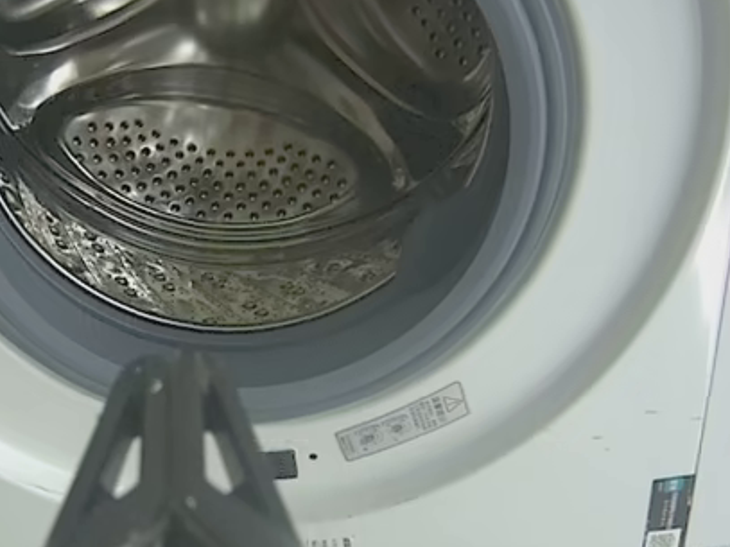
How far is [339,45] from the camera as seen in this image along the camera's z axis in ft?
2.684

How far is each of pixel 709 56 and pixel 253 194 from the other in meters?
0.506

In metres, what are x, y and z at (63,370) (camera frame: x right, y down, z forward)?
(-0.181, 0.058, 0.511)

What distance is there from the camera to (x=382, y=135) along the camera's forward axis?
0.857 metres

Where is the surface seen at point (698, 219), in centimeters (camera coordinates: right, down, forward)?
(16.5, -2.6, 48.5)

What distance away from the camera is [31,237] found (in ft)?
1.653

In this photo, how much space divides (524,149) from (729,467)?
0.818 ft

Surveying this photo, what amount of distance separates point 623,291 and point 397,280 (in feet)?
0.398

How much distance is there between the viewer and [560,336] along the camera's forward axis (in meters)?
0.526

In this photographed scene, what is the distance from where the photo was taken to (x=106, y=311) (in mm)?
537

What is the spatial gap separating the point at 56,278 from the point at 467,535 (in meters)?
0.305

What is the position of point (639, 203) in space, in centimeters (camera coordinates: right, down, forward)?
(13.7, -3.5, 48.7)

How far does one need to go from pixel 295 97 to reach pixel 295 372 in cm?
37.5

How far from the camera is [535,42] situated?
444 millimetres

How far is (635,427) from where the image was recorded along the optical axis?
0.546m

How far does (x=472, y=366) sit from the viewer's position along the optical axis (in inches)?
21.02

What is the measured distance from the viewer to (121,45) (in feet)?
2.604
